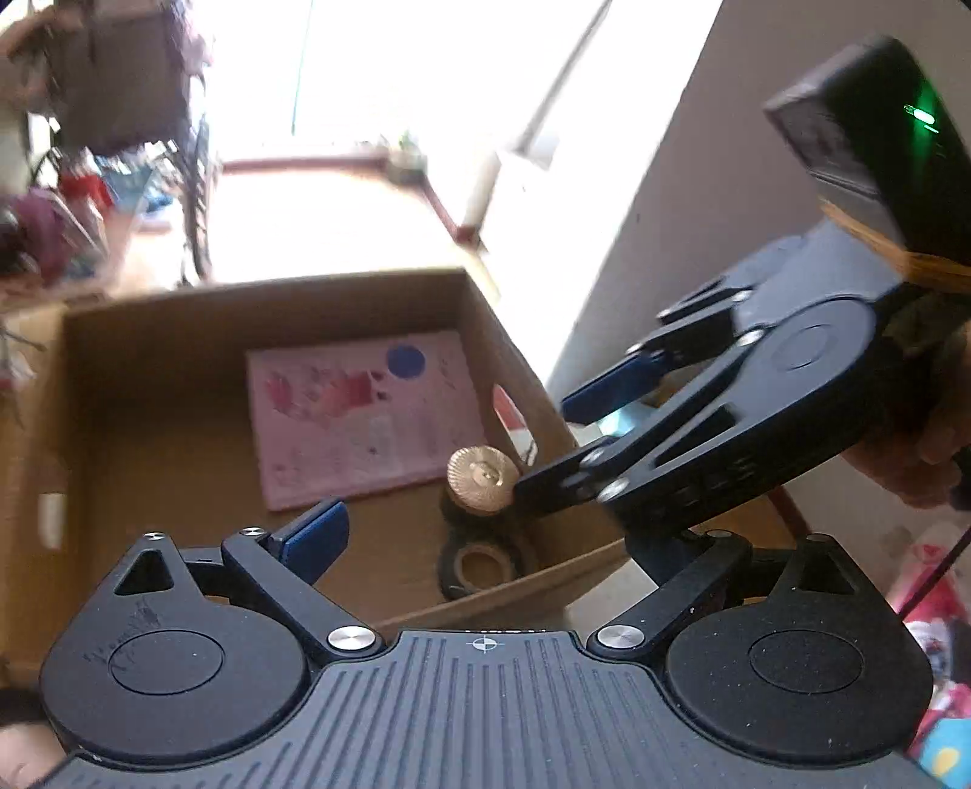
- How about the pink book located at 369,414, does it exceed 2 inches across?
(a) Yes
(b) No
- a
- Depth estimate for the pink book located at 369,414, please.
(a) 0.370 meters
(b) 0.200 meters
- a
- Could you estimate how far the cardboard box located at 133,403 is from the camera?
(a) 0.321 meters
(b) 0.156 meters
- a
